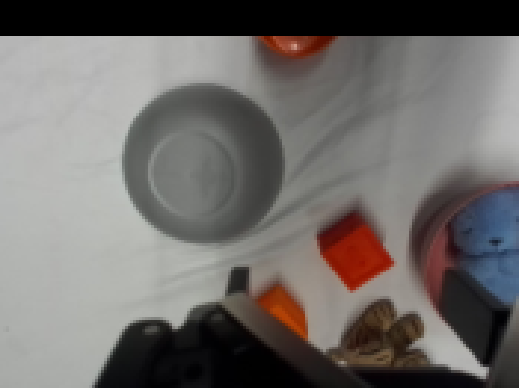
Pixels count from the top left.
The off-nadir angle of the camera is 10 deg.
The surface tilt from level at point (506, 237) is 3 deg.
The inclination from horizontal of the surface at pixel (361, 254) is 2 deg.
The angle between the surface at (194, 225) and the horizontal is 36 deg.
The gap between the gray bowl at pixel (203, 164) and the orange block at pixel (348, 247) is 2.6 in.
